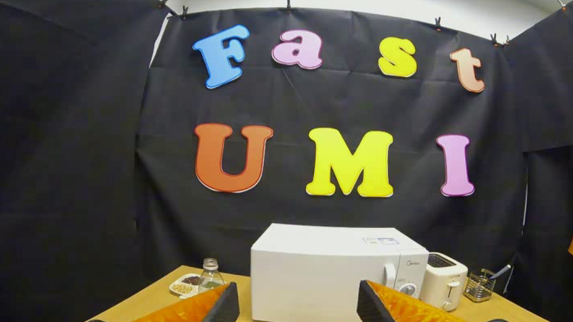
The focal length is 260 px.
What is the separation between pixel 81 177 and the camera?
27.06 inches

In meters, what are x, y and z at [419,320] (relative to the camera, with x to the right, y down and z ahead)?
(0.057, 0.079, 0.082)

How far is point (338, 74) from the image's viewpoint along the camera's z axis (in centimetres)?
102.9

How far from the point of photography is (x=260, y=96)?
40.72 inches

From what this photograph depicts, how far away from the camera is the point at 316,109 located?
102.0cm

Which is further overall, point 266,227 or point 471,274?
point 266,227

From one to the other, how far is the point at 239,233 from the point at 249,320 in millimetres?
445

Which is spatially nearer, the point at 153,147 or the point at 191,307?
the point at 191,307

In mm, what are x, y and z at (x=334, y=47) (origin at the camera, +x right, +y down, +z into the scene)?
(207, -580, 1048)

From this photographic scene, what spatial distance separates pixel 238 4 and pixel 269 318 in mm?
1508

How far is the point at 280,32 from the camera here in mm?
1069

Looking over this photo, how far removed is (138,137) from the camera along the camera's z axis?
0.939 m

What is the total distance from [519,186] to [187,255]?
150.2 centimetres

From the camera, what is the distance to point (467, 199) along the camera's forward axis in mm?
888

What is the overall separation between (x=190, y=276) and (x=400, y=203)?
837 millimetres

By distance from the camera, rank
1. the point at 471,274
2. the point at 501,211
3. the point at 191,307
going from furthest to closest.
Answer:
the point at 501,211 > the point at 471,274 > the point at 191,307

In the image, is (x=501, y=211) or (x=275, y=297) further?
(x=501, y=211)

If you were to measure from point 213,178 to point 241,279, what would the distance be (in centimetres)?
43.6

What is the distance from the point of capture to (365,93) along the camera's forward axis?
1.012 meters

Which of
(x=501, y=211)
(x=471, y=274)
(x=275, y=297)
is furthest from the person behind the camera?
(x=501, y=211)

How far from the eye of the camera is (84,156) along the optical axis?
2.292 ft

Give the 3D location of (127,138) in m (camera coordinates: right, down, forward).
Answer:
(-0.626, -0.106, 0.879)

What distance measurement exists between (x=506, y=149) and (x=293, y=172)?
0.978m
